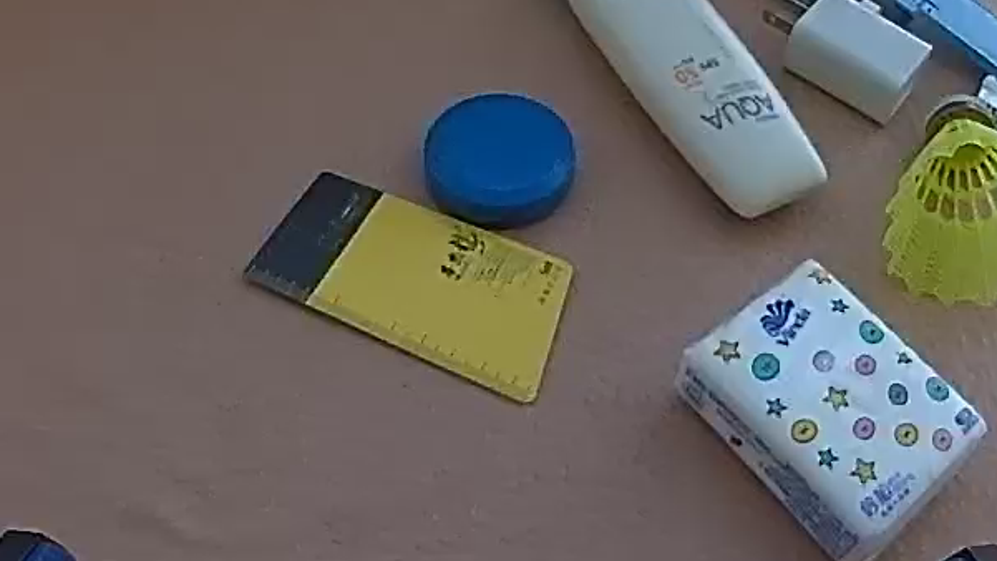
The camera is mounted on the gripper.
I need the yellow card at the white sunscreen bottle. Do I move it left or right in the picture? Right
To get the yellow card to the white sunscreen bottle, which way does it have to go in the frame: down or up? Up
